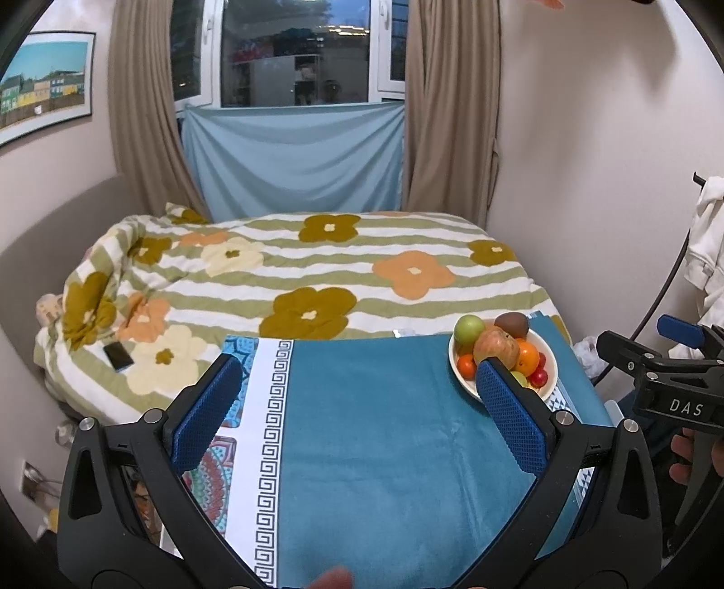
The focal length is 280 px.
What's the camera's distance to the surface at <457, 236>? Use mm. Format: JSON
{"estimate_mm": 1217}
what is distance of the surface at <320, 218> to the camera
Use mm. Format: JSON
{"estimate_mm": 1304}
Looking at this photo, what's the depth of the surface at <503, 401>? Use mm. Format: JSON
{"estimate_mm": 81}
How much distance lies between the surface at <184, 343> and the surface at <503, 401>, point to point? Use mm. Format: JSON
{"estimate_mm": 830}
